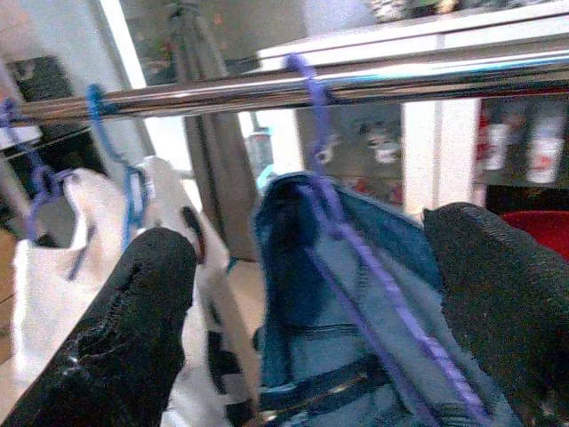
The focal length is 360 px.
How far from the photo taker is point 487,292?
77 millimetres

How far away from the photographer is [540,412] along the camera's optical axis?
6.1cm

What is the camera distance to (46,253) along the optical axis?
1.063ft

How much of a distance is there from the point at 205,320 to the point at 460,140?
549mm

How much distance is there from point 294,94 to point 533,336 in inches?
6.14

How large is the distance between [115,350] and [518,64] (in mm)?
168

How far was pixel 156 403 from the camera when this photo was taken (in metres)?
0.067

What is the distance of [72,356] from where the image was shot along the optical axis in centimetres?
5.7

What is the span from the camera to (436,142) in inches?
26.51

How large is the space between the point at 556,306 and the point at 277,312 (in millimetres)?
257

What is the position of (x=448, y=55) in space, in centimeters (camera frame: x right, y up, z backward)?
(7.1, 6.8, -15.6)

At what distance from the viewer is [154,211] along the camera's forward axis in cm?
33.3

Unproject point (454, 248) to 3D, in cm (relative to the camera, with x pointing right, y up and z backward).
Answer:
(4.2, -0.9, -8.8)

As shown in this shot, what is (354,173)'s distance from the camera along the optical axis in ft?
2.896

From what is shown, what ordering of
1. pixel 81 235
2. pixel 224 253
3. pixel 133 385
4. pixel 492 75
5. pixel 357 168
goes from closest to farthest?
1. pixel 133 385
2. pixel 492 75
3. pixel 81 235
4. pixel 224 253
5. pixel 357 168

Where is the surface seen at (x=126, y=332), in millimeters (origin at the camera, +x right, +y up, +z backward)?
(-28, -21, -63)

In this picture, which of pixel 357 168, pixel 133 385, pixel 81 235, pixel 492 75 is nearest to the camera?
pixel 133 385

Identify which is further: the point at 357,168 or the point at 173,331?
the point at 357,168

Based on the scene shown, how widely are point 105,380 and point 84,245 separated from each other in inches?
14.99

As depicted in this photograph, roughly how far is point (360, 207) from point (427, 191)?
571 mm

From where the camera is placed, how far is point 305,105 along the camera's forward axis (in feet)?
0.636

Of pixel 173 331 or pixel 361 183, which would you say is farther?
pixel 361 183

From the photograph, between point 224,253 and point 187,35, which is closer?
point 224,253
